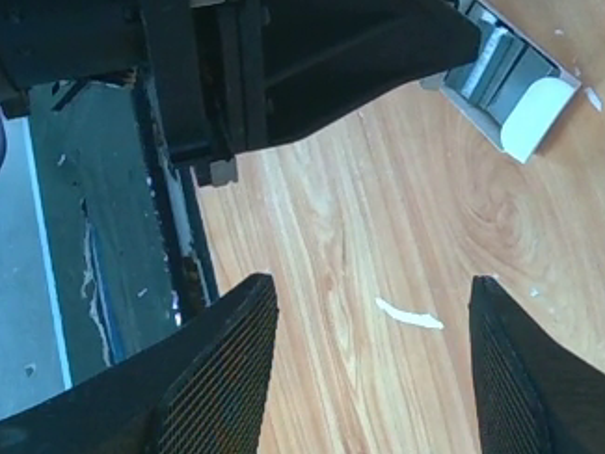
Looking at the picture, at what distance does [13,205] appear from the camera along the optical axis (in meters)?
0.57

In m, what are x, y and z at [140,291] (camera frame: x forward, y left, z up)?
(0.448, 0.085, -0.034)

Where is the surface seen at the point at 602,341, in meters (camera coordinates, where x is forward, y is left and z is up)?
(0.239, -0.092, -0.035)

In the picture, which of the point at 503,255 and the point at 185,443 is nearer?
the point at 185,443

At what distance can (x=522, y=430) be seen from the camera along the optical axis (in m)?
0.08

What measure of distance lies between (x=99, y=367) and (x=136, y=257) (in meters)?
0.07

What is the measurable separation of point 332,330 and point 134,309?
15.7cm

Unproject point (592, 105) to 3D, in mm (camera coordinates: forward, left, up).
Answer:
(242, -92, 38)

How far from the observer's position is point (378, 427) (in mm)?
311

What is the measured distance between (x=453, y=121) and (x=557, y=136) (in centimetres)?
4.4

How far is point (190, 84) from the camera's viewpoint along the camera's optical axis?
18.6 centimetres

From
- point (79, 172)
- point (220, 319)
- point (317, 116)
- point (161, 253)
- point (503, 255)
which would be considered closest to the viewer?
point (220, 319)

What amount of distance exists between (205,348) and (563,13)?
7.61 inches

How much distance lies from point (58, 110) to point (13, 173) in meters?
0.08

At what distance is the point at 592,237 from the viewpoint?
0.793 ft

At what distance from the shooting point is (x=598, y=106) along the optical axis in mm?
241

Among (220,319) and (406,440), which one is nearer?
(220,319)

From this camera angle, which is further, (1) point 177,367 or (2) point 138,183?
(2) point 138,183

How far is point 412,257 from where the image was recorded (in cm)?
29.9

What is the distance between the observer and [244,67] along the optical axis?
19.7 centimetres

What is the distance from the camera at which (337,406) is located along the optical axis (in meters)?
0.33

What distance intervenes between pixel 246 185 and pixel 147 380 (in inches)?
11.22

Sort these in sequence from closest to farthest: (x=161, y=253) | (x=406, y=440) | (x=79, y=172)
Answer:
(x=406, y=440), (x=161, y=253), (x=79, y=172)
